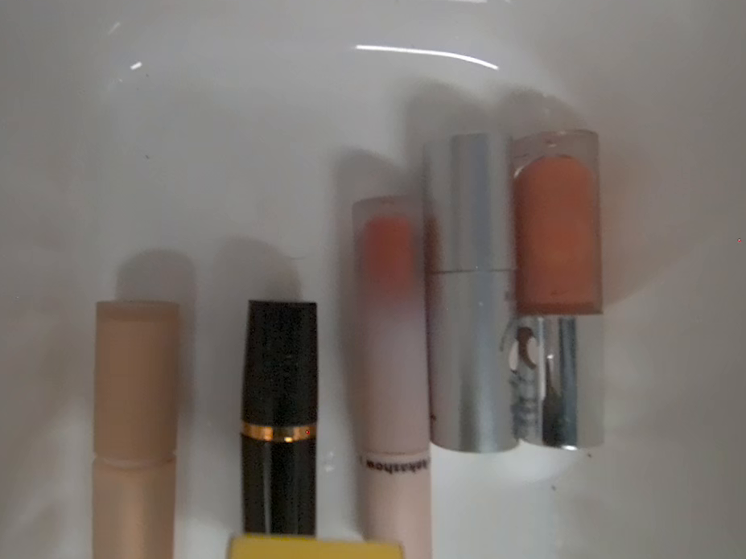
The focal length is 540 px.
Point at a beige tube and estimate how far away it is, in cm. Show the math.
Location: (131, 431)
Edges: (92, 486), (174, 488)
Apparent span = √((174 − 92)² + (488 − 486)²) = 82 px
True span ≈ 2.0 cm
Distance = focal length × true span / apparent span = 540 × 2.0 / 82 = 13.2 cm
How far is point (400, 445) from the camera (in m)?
0.135
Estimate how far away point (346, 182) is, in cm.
15.0
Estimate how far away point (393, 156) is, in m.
0.150
